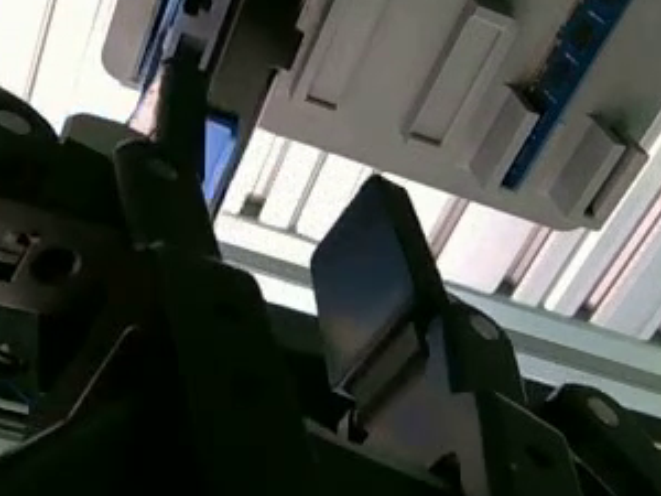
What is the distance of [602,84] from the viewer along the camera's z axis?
1.110ft

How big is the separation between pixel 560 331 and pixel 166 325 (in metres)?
0.35

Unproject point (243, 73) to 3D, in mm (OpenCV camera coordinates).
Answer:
(-17, -34, 170)

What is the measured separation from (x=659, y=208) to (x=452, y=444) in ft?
1.00

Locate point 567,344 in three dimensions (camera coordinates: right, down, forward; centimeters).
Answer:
(10.6, 4.4, 41.4)

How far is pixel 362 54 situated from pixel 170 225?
22.7 cm

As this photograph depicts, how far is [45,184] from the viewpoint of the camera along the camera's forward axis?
0.11 metres

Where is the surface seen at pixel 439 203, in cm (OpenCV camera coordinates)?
(4.4, -1.8, 36.7)

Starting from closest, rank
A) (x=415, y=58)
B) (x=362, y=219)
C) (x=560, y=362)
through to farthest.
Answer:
(x=362, y=219) < (x=415, y=58) < (x=560, y=362)

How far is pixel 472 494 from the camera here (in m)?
0.09

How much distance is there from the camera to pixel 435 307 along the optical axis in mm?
124

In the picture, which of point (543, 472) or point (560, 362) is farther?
point (560, 362)

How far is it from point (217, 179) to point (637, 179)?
241 mm

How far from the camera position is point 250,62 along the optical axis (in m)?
0.17

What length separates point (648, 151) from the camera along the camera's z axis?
36.3cm

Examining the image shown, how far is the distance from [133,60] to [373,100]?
91 mm

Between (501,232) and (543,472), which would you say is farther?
(501,232)

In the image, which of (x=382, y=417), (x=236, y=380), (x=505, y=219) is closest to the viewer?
(x=236, y=380)

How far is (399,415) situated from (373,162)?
0.770ft

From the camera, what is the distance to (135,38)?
12.16 inches

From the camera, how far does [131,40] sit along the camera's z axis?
31.0cm

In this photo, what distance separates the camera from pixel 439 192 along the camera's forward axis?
14.34 inches

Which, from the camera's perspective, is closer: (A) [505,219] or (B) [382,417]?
(B) [382,417]
